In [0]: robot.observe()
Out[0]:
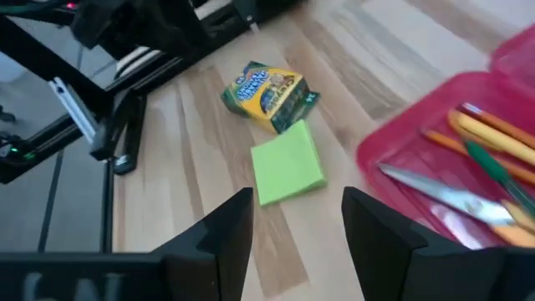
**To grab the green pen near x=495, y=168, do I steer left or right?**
right

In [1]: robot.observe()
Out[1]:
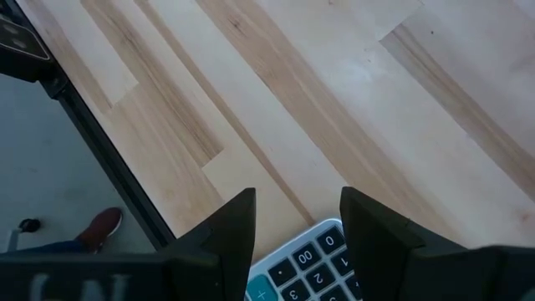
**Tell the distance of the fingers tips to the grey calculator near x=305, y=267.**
108 millimetres

